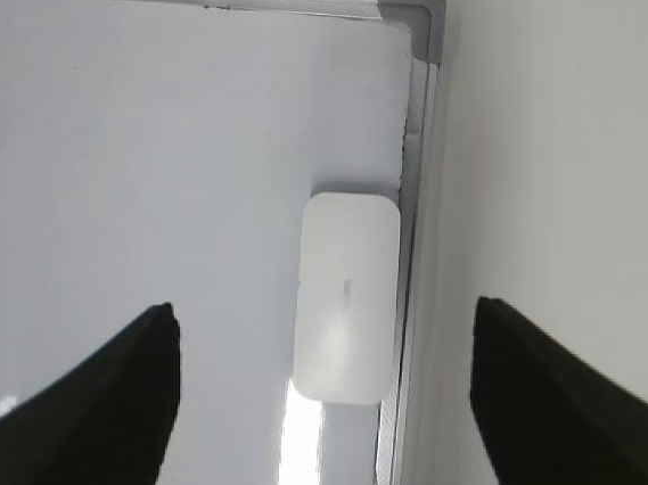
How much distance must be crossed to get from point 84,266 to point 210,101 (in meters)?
0.143

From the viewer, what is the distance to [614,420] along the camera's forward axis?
0.077 metres

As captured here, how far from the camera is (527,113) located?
37.5 cm

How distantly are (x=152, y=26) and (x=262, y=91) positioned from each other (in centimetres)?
9.2

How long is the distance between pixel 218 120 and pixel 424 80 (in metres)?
0.144

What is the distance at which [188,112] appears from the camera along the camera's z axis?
0.388m

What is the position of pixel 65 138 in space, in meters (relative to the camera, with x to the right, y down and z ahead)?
(-0.181, -0.073, 0.394)

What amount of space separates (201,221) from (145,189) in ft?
0.149

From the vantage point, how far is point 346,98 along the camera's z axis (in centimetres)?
38.0

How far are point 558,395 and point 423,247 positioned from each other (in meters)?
0.296

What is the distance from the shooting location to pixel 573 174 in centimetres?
37.2

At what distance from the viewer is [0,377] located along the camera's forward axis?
0.394 metres

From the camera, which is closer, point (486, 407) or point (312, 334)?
point (486, 407)

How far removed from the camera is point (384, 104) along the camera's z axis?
14.86 inches

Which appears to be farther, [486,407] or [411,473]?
[411,473]

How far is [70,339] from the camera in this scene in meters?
0.390

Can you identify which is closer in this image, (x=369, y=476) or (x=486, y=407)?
(x=486, y=407)

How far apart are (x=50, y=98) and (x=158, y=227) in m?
0.120

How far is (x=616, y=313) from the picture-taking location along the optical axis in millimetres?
369

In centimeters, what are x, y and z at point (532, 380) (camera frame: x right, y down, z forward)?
(3.4, 2.3, 9.3)

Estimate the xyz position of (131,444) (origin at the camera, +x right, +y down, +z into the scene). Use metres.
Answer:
(-0.032, 0.033, 0.094)
